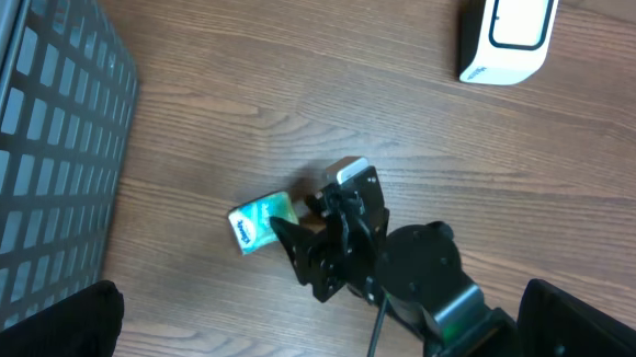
**Question:** Estimate how far from the lens the surface at [249, 157] is.
A. 28.2 in B. 17.5 in C. 45.3 in
**Answer:** B. 17.5 in

**Question:** what depth is the surface at [332, 146] at
A. 33.8 in B. 118.5 in C. 63.3 in D. 18.1 in
**Answer:** D. 18.1 in

**Question:** The surface at [208, 129] to the surface at [503, 195], how far?
A. 22.4 in B. 15.7 in
**Answer:** B. 15.7 in

